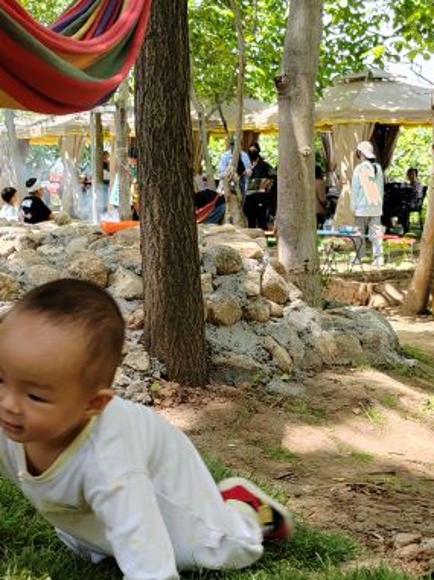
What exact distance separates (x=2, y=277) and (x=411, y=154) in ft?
128

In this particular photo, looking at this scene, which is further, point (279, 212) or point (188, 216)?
point (279, 212)

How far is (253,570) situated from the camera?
95.4 inches

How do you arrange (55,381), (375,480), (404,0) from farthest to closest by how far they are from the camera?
(404,0)
(375,480)
(55,381)

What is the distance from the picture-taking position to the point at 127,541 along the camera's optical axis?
1.99 metres

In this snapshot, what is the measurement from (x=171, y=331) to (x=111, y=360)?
102 inches

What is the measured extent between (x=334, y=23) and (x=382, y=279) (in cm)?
732

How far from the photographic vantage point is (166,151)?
4521 millimetres

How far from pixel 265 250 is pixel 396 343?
1.11 meters

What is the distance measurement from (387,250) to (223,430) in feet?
45.3

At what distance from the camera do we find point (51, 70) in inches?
121

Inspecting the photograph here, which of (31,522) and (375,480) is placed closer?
(31,522)

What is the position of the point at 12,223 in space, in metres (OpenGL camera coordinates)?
(-1.68, 0.53, -7.23)

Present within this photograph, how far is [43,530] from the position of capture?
2.57 metres

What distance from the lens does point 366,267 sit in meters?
13.4

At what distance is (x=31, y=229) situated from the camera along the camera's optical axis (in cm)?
678

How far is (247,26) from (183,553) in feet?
54.2

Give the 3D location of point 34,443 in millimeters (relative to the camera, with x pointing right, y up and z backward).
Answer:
(-459, -384, -2114)

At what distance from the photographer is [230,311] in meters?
5.12

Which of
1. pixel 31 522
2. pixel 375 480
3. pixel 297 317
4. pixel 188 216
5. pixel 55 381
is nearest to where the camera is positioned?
pixel 55 381

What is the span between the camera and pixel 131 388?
4416mm

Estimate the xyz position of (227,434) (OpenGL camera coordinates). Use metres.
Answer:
(0.05, -0.68, -4.03)

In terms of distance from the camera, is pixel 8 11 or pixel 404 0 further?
pixel 404 0
